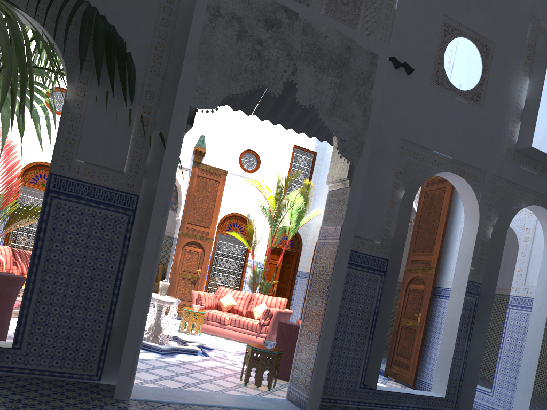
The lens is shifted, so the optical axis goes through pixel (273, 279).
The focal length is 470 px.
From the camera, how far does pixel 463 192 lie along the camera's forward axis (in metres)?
3.63

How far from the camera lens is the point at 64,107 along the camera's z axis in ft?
8.29

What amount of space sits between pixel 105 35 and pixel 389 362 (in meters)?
4.53

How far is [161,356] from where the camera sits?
428 cm

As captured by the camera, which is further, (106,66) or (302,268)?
(302,268)

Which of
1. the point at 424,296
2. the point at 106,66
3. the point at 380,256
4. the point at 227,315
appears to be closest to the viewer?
the point at 106,66

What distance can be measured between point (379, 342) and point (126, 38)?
252 centimetres

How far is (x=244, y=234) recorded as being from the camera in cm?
790

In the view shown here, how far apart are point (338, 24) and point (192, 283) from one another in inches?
206

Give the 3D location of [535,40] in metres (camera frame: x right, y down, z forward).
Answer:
(2.19, -1.99, 3.90)

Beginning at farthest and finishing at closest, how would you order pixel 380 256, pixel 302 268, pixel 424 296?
pixel 302 268
pixel 424 296
pixel 380 256

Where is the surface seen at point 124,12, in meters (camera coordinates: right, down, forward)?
(-0.83, -1.48, 2.61)

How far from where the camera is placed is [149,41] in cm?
267

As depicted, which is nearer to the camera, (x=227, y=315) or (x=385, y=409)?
(x=385, y=409)

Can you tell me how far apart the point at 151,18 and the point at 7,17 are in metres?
0.81

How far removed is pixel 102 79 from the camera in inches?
102

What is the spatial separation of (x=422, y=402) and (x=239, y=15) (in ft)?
9.78

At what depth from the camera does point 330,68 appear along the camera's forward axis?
282 cm

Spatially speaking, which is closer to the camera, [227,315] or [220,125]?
[227,315]

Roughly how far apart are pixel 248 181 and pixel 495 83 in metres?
4.05

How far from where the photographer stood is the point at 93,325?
266 centimetres

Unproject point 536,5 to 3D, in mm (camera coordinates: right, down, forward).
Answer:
(2177, -2262, 3871)

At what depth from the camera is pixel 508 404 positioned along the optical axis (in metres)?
4.21
